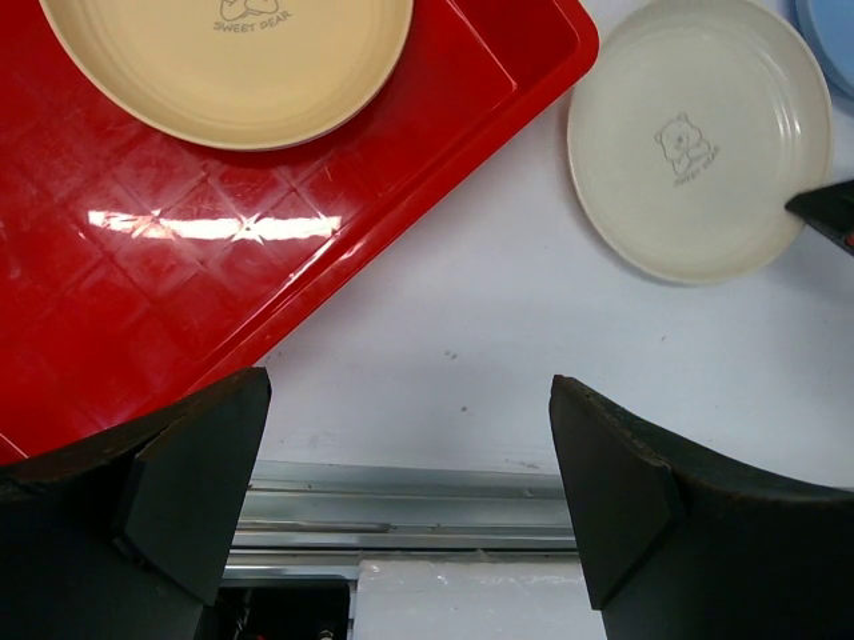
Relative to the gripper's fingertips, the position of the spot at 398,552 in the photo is lower.
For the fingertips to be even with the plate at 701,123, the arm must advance 27.8 cm.
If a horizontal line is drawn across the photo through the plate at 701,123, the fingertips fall below it.
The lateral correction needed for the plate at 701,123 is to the right.
